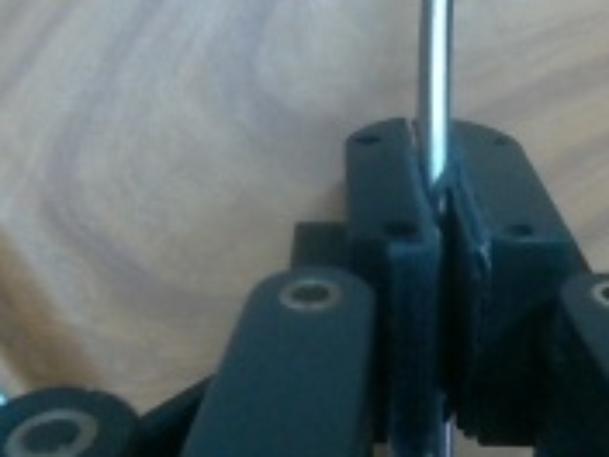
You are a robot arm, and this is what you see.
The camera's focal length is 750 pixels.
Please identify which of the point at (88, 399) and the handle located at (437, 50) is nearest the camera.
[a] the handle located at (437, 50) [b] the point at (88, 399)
b
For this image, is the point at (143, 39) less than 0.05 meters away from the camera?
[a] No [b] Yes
a
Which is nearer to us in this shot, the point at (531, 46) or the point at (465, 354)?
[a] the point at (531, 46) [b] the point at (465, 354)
b
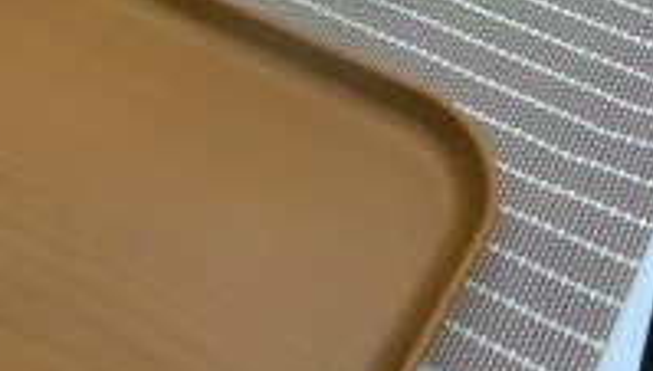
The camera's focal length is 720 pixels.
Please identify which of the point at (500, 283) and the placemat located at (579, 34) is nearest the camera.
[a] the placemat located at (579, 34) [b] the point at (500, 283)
b
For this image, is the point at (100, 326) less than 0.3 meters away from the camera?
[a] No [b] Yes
b
